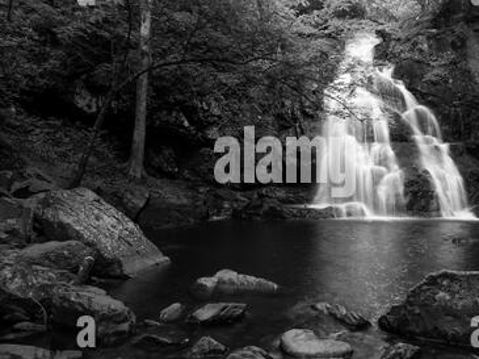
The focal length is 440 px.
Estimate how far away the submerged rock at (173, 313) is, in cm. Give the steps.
Endpoints: (159, 320), (184, 306)
Real size ≈ 40.1 cm
Apparent size = √((184 − 159)² + (320 − 306)²) = 29 px
Distance from the camera = focal length × real size ÷ apparent size = 440 × 40.1 ÷ 29 = 608.4 cm
